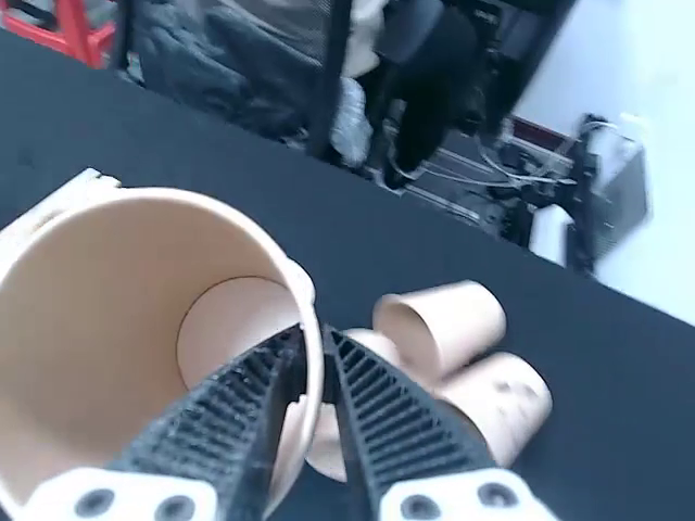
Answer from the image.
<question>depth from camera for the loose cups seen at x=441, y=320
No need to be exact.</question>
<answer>37 centimetres</answer>
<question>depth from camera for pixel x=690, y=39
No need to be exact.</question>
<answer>99 centimetres</answer>
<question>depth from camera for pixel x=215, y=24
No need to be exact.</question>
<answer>76 centimetres</answer>
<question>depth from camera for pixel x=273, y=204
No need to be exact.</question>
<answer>47 centimetres</answer>
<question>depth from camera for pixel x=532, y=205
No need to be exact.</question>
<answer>145 centimetres</answer>
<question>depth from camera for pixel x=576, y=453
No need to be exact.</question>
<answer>39 centimetres</answer>
